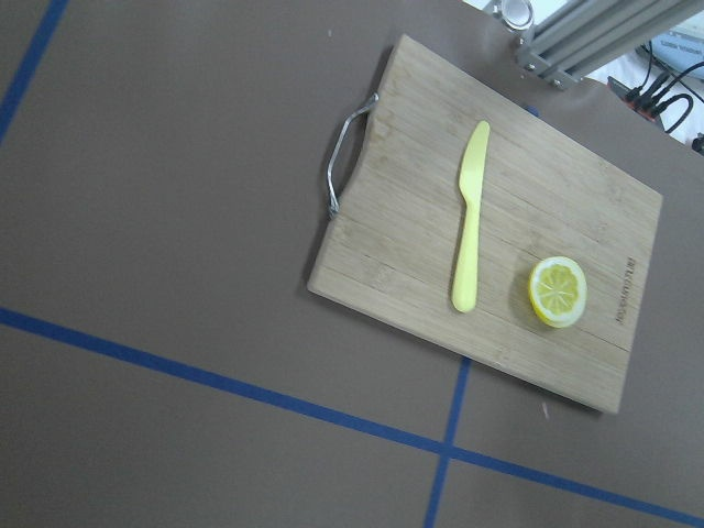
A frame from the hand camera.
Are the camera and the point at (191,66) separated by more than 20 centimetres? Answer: yes
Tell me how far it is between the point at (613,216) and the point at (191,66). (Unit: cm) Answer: 42.4 centimetres
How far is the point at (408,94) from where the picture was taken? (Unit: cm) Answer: 45.0 centimetres
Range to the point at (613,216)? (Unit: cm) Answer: 52.3 centimetres
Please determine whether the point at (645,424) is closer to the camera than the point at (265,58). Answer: no
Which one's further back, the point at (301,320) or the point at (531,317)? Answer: the point at (531,317)
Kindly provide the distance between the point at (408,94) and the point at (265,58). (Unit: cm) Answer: 12.6 centimetres
